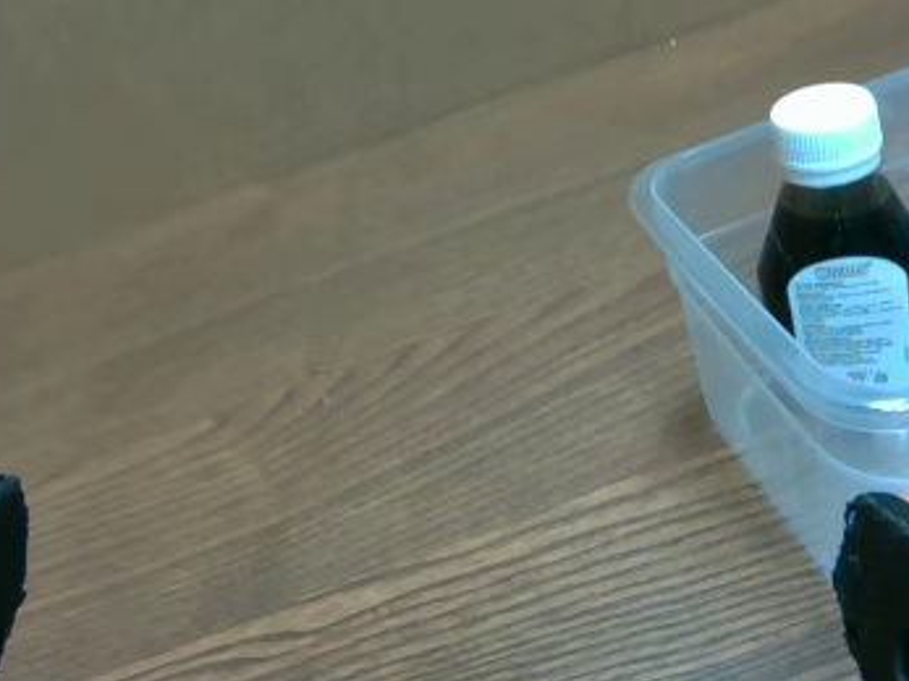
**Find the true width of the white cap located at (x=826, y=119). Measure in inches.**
about 1.2 inches

